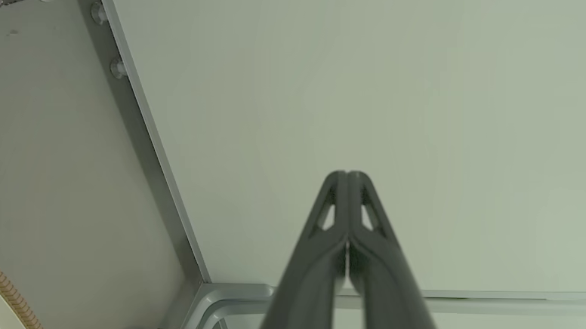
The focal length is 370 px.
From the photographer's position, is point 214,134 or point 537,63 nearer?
point 537,63

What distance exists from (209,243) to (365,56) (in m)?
0.563

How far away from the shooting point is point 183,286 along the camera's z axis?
0.997 m

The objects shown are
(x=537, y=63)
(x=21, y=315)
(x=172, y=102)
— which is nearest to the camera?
(x=21, y=315)

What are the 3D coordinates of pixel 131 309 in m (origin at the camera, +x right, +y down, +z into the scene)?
(-0.329, 0.299, 0.797)

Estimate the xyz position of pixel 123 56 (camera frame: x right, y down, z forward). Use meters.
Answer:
(-0.293, -0.190, 0.675)

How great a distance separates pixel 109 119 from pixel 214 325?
23.24 inches

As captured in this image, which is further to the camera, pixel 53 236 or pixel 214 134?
pixel 214 134

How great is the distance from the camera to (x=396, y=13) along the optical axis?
537 millimetres

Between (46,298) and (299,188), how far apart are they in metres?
0.451

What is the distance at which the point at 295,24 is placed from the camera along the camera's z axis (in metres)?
0.582

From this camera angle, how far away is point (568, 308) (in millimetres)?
746

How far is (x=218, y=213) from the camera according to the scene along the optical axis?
832 millimetres

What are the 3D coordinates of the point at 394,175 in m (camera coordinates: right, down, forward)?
(0.197, 0.020, 0.688)

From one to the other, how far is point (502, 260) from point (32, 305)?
85.1 cm

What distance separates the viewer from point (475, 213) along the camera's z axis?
0.693 metres

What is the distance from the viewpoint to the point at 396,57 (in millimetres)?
571

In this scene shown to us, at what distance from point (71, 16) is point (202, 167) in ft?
1.115

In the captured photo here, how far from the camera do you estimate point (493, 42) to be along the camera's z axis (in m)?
0.519

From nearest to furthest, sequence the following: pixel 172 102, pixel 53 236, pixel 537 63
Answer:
pixel 537 63 → pixel 53 236 → pixel 172 102

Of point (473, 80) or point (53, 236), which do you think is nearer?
point (473, 80)

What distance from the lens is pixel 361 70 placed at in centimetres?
59.5

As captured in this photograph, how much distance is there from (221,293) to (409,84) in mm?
699
